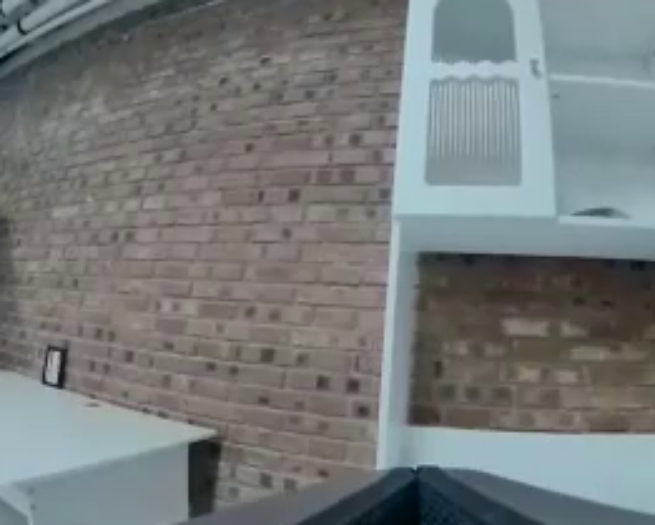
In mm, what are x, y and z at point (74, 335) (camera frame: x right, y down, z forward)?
(-987, 261, 1376)

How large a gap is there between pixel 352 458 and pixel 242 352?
436 mm

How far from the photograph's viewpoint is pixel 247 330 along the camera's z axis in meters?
1.116

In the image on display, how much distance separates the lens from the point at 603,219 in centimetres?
57.1

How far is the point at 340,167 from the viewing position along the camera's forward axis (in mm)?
1129

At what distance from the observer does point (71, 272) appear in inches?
57.05

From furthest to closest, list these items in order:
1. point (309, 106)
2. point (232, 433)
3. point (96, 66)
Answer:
point (96, 66)
point (309, 106)
point (232, 433)

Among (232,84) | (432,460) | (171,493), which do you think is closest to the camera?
(432,460)

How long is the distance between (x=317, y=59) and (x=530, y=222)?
0.984m

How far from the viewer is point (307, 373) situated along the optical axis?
102.5 cm

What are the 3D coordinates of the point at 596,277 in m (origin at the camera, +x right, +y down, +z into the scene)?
(0.679, 0.030, 0.809)

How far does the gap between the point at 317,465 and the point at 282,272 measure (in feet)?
1.811

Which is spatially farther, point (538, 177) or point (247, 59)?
point (247, 59)

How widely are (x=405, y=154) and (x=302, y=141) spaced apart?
560 mm

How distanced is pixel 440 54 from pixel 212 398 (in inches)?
43.36

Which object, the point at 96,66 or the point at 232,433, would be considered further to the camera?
the point at 96,66

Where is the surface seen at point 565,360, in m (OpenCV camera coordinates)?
(0.584, 0.242, 0.795)

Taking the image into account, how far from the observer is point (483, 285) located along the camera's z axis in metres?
0.910

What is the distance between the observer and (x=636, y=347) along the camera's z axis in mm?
734

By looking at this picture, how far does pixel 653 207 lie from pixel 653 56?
48.4 centimetres

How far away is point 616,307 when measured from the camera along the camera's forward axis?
0.775 meters

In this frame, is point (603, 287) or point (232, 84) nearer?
point (603, 287)

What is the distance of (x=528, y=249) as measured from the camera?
0.807 meters
